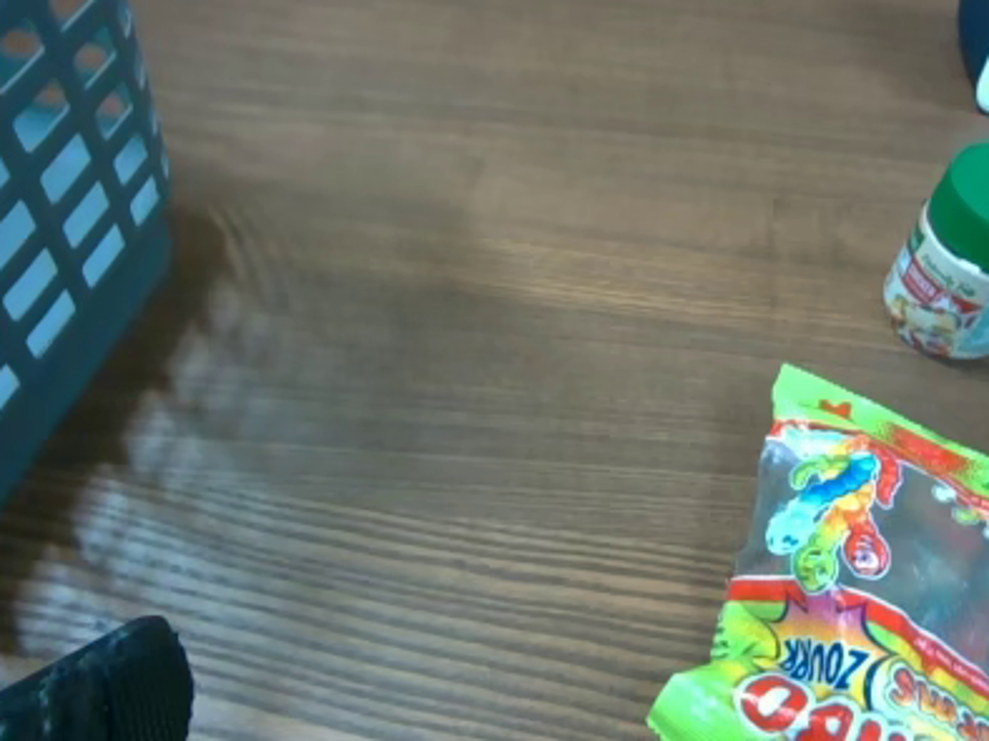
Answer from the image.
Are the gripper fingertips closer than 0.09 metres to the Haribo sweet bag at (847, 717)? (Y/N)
N
